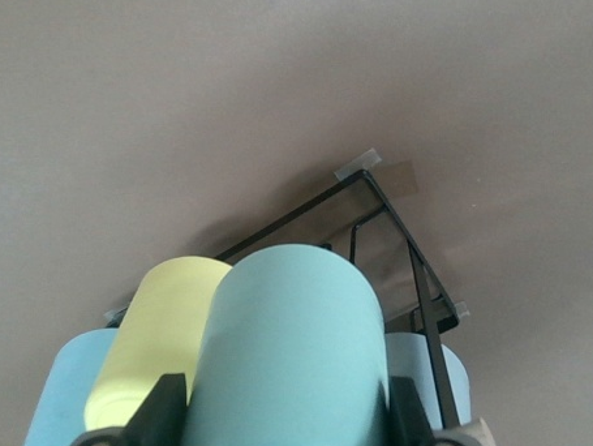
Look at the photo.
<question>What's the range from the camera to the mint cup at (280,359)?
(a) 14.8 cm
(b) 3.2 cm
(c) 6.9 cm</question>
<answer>(a) 14.8 cm</answer>
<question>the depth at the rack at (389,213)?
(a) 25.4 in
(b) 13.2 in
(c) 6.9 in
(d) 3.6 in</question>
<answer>(b) 13.2 in</answer>
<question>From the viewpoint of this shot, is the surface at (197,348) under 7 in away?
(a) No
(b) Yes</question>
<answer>(a) No</answer>
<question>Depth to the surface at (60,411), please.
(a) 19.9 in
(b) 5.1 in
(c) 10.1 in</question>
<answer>(c) 10.1 in</answer>
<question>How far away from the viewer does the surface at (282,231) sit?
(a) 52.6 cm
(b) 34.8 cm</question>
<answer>(b) 34.8 cm</answer>
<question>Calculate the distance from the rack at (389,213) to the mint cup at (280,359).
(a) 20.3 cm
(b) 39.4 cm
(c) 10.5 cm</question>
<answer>(a) 20.3 cm</answer>
